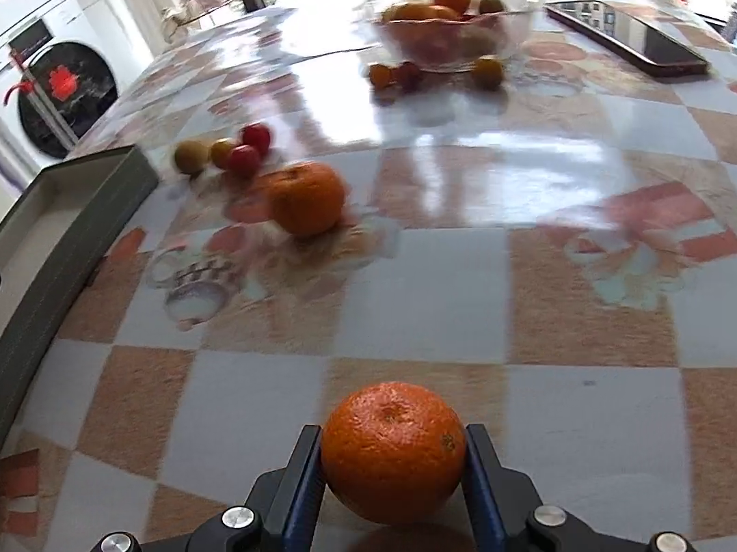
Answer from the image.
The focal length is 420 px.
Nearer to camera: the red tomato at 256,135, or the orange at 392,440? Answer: the orange
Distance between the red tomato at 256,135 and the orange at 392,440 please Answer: approximately 8.5 in
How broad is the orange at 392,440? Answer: approximately 1.4 in
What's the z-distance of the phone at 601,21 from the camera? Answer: approximately 10.2 in
